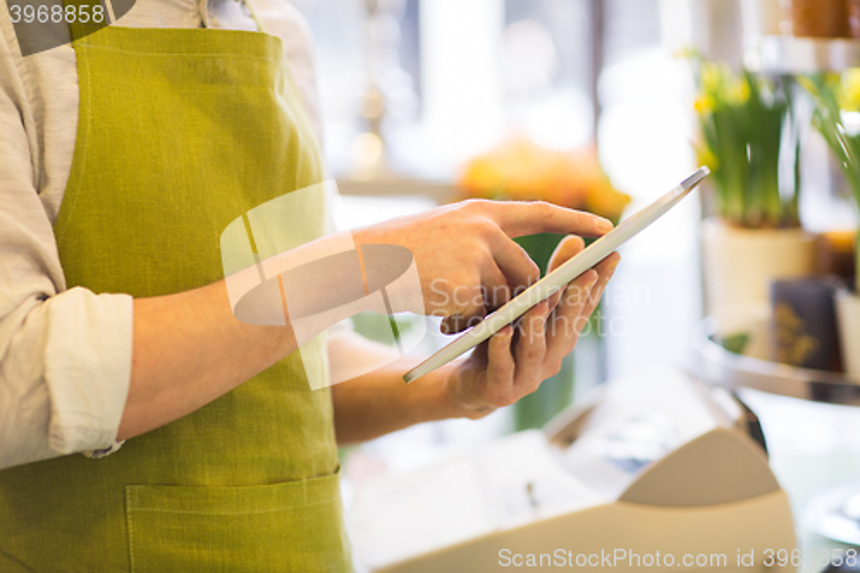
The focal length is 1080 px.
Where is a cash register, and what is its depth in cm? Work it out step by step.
Location: (592, 494)
Opposite edges: (348, 522), (771, 474)
Apparent span = sqrt((771 - 348)**2 + (522 - 474)**2) = 426 px
True span ~ 35.5 cm
Distance = focal length * true span / apparent span = 1080 * 35.5 / 426 = 90.0 cm
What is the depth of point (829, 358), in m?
1.10
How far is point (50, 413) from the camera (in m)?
0.65
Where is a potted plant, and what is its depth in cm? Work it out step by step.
Location: (747, 200)
Opposite edges: (740, 73), (757, 355)
Apparent span = sqrt((757 - 740)**2 + (355 - 73)**2) = 283 px
True span ~ 33.9 cm
Distance = focal length * true span / apparent span = 1080 * 33.9 / 283 = 129.4 cm
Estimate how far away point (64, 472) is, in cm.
76.0
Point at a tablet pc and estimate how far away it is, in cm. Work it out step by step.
Location: (558, 277)
Opposite edges: (406, 381), (709, 171)
Apparent span = sqrt((709 - 406)**2 + (381 - 171)**2) = 369 px
True span ~ 22.8 cm
Distance = focal length * true span / apparent span = 1080 * 22.8 / 369 = 66.7 cm
